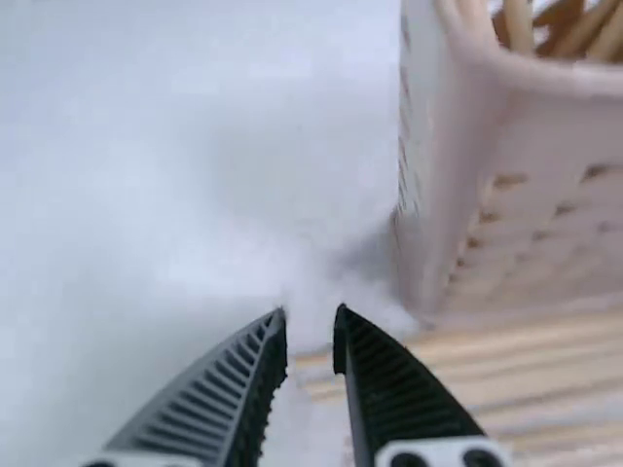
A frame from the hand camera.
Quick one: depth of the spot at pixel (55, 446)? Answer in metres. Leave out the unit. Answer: 0.208
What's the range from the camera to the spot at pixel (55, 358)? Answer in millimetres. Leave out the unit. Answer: 226
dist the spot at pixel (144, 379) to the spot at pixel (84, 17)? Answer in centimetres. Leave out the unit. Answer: 29.1
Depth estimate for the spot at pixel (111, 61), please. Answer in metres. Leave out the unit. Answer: 0.318
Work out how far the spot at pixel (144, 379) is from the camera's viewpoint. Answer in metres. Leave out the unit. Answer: 0.214
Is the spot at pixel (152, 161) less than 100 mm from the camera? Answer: no
